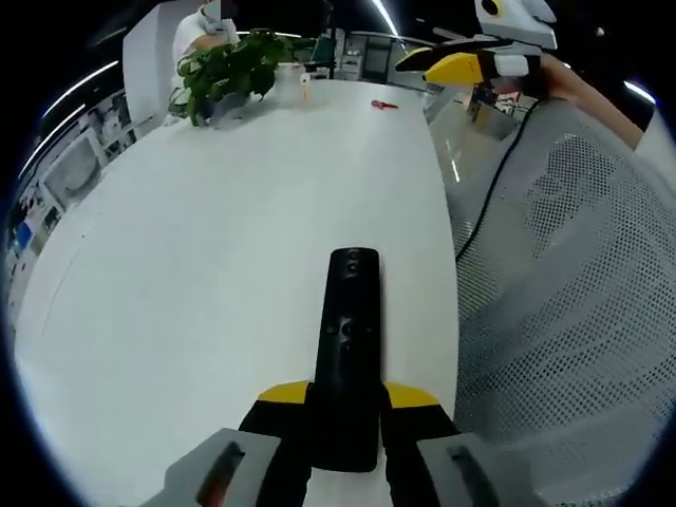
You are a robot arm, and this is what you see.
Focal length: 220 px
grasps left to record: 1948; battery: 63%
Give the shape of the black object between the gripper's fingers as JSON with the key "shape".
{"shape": "long rounded bar"}
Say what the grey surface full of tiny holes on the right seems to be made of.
It seems to be made of a perforated mesh material.
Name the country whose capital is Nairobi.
Kenya
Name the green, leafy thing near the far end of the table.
A plant
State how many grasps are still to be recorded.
1948 grasps
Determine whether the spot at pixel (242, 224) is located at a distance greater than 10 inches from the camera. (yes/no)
No.
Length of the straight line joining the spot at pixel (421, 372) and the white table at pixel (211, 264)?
The distance of the spot at pixel (421, 372) from the white table at pixel (211, 264) is about 8 inches.
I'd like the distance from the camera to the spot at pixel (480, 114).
The spot at pixel (480, 114) sits 131 inches from the camera.
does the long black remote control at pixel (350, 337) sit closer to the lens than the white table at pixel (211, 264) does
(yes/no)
Yes.
